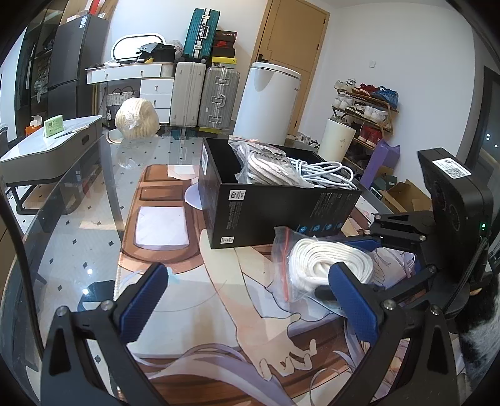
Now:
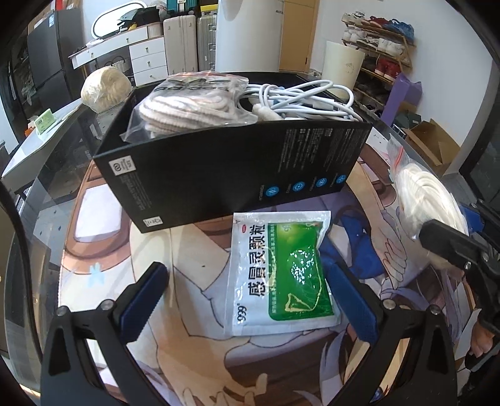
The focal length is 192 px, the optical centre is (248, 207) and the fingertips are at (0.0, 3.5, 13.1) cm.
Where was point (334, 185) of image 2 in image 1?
[335, 229]
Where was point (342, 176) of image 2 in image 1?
[340, 224]
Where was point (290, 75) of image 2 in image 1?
[307, 153]
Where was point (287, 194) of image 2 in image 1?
[310, 232]
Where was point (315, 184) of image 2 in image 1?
[325, 227]
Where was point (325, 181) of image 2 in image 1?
[331, 226]
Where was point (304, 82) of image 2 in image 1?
[321, 161]
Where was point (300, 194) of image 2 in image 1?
[316, 233]
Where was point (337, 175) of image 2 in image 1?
[338, 223]
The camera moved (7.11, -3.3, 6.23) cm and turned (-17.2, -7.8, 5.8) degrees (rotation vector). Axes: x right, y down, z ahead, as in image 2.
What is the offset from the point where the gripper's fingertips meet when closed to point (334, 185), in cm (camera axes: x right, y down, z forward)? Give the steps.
Match in image 1: (335, 229)
Lens distortion: too large to triangulate
Depth: about 15.1 cm
Right of the camera: about 7.3 cm
Down from the camera: about -1.9 cm
From the fingertips = (right, down, depth) - fingertips = (7.3, -1.9, 15.1) - (0.0, 3.5, 13.1) = (7.3, -5.4, 2.0) cm
If I closed now, would that point be between the fingertips? no
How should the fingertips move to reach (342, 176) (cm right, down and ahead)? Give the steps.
Match in image 1: (340, 224)
Lens distortion: too large to triangulate
Depth: about 14.3 cm
Right of the camera: about 7.7 cm
Down from the camera: about -2.5 cm
From the fingertips = (right, down, depth) - fingertips = (7.7, -2.5, 14.3) - (0.0, 3.5, 13.1) = (7.7, -6.0, 1.2) cm
If I closed now, would that point be between the fingertips? no
